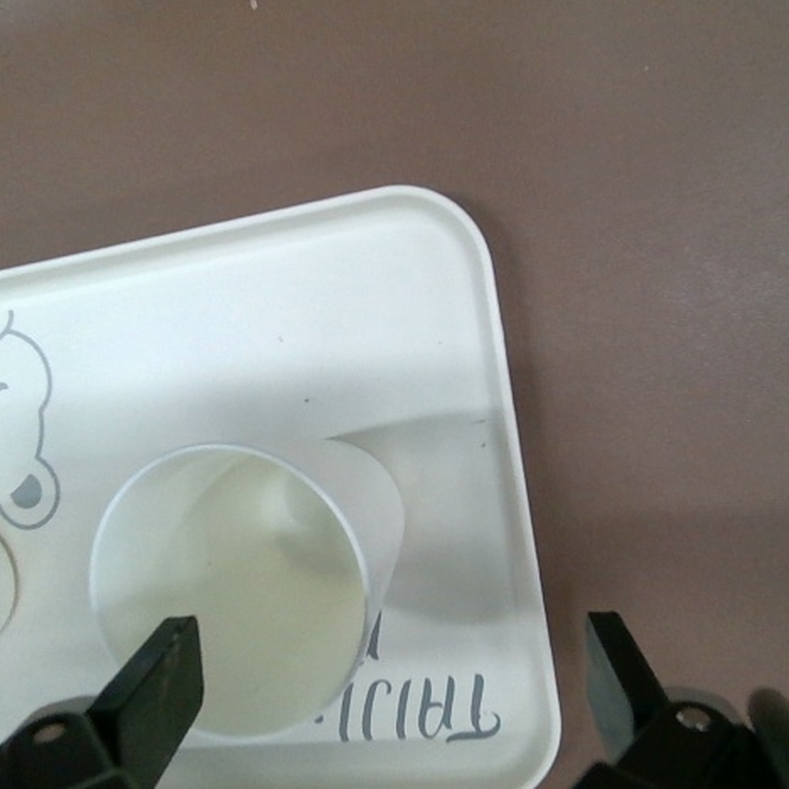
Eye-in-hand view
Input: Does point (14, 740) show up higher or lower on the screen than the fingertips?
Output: lower
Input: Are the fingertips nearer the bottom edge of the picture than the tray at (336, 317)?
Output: yes
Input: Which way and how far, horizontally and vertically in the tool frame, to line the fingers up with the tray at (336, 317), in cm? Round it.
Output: left 2 centimetres, then up 8 centimetres
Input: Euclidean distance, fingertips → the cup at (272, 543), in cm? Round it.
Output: 9 centimetres
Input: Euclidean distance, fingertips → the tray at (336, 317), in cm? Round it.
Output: 12 centimetres
